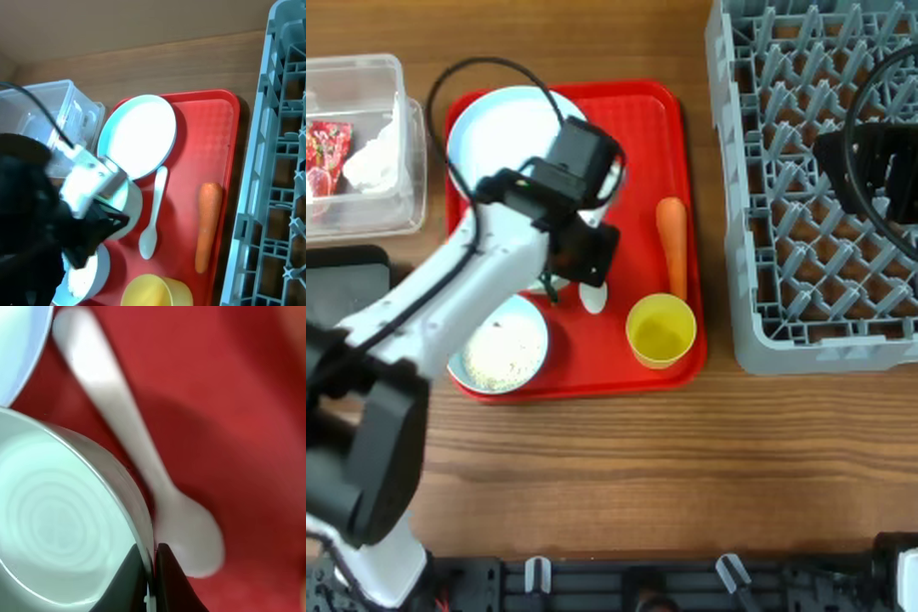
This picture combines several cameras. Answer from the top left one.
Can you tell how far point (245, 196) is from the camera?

about 30.5 centimetres

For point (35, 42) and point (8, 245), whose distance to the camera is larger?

point (35, 42)

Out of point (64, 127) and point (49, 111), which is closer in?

point (64, 127)

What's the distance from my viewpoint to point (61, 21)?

about 68.6 centimetres

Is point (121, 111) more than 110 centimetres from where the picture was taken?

no

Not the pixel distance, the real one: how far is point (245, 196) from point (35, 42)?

about 77.0 centimetres

